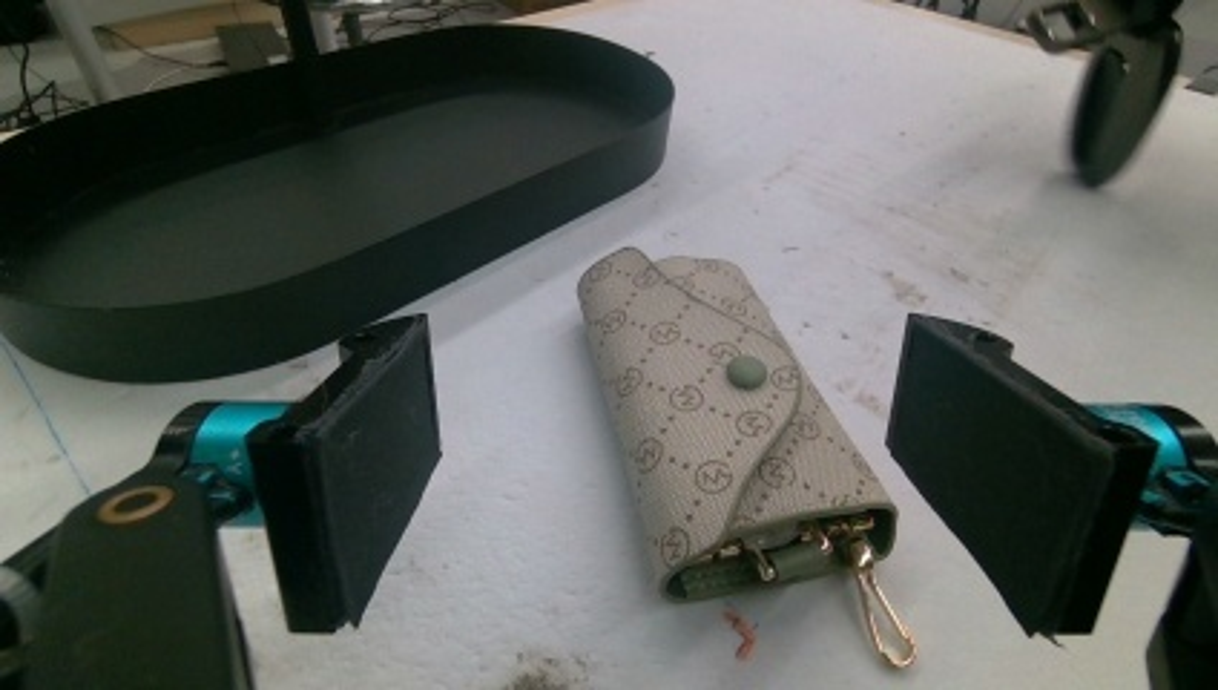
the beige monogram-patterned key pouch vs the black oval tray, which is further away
The black oval tray.

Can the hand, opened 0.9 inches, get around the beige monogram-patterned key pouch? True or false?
False.

